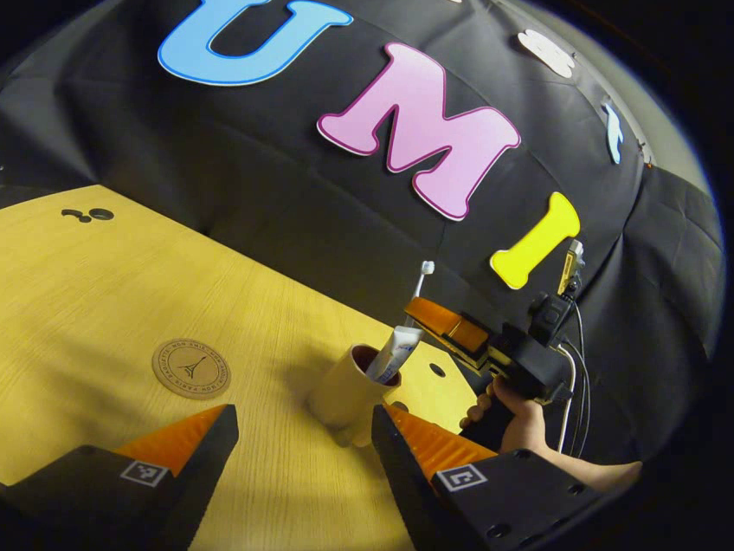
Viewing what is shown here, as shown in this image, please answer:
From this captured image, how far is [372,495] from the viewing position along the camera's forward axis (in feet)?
0.730

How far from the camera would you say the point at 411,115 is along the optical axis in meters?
0.445

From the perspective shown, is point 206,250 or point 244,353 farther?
point 206,250

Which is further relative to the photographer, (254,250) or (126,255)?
(254,250)

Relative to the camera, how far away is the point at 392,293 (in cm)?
66.1

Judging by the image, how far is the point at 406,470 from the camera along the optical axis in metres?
0.085

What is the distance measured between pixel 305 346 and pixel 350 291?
247 millimetres

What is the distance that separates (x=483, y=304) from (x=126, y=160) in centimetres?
97.2

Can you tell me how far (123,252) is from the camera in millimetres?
311

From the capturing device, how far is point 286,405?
286 millimetres

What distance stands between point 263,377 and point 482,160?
1.967 feet

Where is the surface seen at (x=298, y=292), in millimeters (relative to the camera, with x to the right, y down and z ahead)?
(-148, 41, 583)

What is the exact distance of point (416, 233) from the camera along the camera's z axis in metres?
0.583

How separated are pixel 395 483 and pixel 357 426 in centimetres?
23.4

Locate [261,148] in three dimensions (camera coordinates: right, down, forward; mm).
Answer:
(-184, -275, 444)

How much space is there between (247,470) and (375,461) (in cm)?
17.2

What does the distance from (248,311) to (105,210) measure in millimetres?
397

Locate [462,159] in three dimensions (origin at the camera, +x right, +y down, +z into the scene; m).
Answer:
(0.207, -0.266, 0.504)

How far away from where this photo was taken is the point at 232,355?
0.304 meters

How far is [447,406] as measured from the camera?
1.712 ft

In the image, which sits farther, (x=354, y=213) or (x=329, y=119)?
(x=354, y=213)
